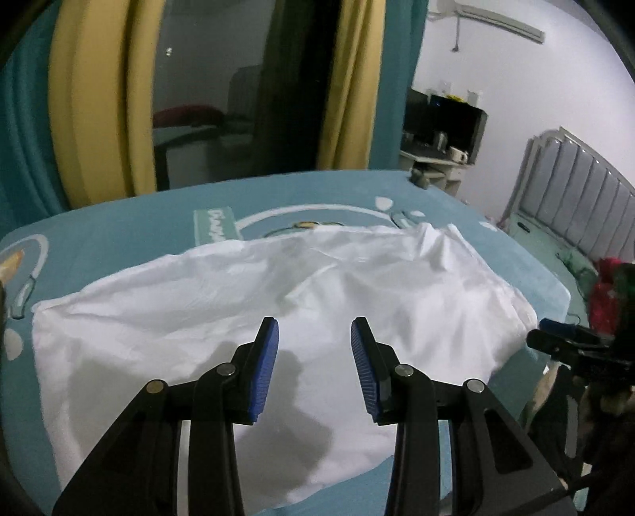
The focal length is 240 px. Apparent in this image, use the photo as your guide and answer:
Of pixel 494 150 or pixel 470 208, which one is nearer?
pixel 470 208

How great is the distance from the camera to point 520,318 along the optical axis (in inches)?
8.53

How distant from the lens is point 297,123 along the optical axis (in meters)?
0.981

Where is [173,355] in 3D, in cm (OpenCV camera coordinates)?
(-11.2, 7.6, 16.1)

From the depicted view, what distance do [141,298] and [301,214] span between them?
0.264 metres

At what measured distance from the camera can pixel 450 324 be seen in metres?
0.207

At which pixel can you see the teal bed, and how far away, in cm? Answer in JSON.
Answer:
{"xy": [119, 234], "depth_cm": 28.1}

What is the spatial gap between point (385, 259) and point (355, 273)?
61 mm

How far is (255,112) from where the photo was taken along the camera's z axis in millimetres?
948

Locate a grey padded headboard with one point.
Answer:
(576, 199)

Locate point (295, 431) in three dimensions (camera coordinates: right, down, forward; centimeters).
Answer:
(-1.2, 11.1, 13.0)

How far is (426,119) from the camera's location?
4.460ft

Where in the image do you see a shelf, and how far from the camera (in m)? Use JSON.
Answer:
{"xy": [445, 131], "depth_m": 1.331}

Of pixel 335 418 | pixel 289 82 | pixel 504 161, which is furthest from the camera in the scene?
pixel 504 161

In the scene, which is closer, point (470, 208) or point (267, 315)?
point (267, 315)

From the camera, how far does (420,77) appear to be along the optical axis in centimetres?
142.0

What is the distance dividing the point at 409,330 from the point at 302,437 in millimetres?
129

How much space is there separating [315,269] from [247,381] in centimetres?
18.9

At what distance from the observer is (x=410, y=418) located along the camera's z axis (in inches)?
2.06

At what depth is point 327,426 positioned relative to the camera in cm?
13.6
